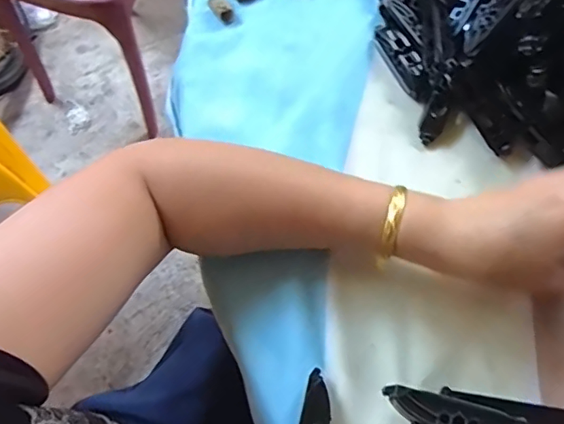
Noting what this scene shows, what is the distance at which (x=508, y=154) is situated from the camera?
39.5 cm

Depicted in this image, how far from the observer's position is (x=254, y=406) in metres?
0.35

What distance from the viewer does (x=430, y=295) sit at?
0.36 meters

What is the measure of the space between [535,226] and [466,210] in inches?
1.51

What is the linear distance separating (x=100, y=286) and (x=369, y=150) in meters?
0.22

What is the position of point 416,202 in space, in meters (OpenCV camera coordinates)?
(0.082, -0.006, 0.318)

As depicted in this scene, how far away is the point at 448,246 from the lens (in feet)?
0.99

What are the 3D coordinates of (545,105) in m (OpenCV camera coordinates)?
(0.192, -0.077, 0.376)

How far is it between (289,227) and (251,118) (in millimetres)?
127

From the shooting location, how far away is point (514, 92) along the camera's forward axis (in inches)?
15.49

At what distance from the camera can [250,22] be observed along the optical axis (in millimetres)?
478

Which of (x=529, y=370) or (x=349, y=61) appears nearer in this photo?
(x=529, y=370)

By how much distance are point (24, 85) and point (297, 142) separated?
1.44 m

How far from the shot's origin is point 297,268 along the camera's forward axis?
0.37m

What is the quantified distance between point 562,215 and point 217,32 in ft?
1.08

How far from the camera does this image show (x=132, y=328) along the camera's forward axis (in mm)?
1231

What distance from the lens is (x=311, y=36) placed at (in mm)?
459

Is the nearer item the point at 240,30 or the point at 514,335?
the point at 514,335

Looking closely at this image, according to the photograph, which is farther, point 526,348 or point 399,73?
point 399,73

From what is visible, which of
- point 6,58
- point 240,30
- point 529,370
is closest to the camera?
point 529,370

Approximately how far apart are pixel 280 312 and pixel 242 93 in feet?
0.61

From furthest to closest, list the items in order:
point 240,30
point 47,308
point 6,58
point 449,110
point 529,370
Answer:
point 6,58
point 240,30
point 449,110
point 529,370
point 47,308

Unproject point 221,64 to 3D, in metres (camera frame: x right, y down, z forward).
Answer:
(-0.051, -0.126, 0.451)
